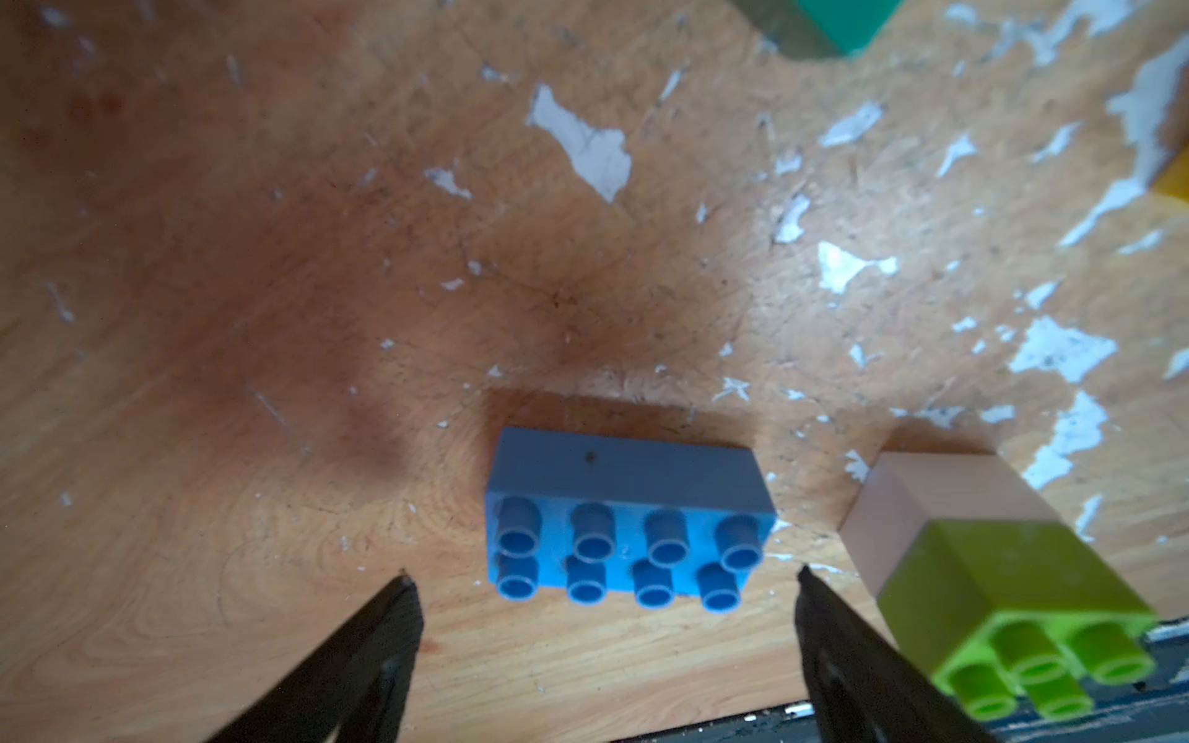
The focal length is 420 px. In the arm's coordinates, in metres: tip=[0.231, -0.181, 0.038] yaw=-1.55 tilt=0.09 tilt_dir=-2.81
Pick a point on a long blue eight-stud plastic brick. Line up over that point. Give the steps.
Long blue eight-stud plastic brick: at (627, 515)
Where the gripper would land: (601, 583)
Gap right in the image ≈ 0.005 m
Gap up in the image ≈ 0.018 m
Image right, in the arm's axes = (cos(yaw), sin(yaw)) = (cos(-1.55), sin(-1.55)) = (0.021, -1.000)
Image up, in the arm's axes = (-sin(yaw), cos(yaw)) = (1.000, 0.021)
Move = gap right × image right + gap up × image up = 0.005 × (0.021, -1.000) + 0.018 × (1.000, 0.021) = (0.018, -0.005) m
Target = tip + move = (0.231, -0.181) + (0.018, -0.005) = (0.249, -0.186) m
Distance to move = √(0.018² + (-0.005)²) = 0.019 m
Lined up before moving (within 0.02 m)? 0.019 < 0.02, so yes
